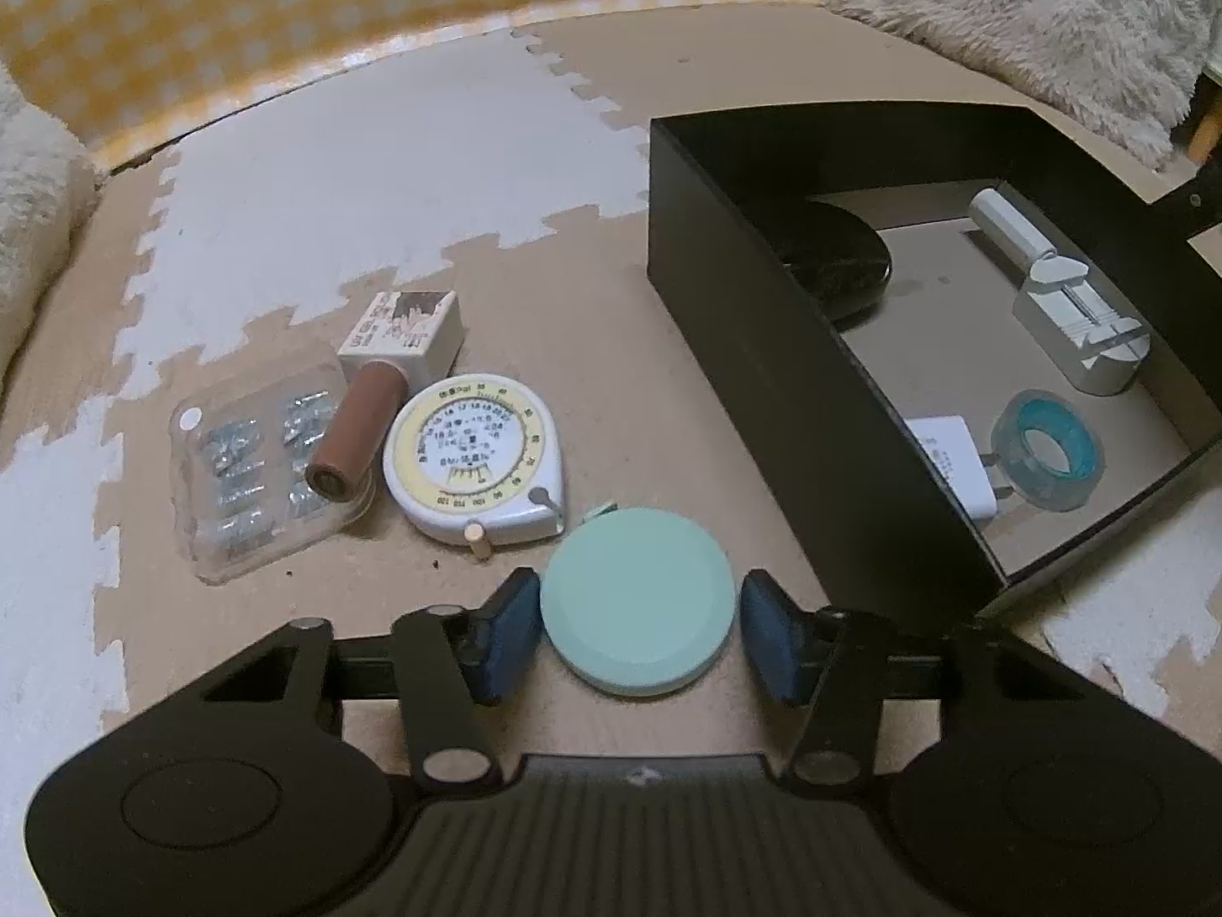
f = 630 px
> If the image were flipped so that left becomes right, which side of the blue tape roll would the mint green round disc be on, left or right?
right
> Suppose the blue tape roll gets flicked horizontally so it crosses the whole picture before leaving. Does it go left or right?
left
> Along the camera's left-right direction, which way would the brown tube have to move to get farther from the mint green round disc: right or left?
left
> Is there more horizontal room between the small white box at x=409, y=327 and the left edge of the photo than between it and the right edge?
no
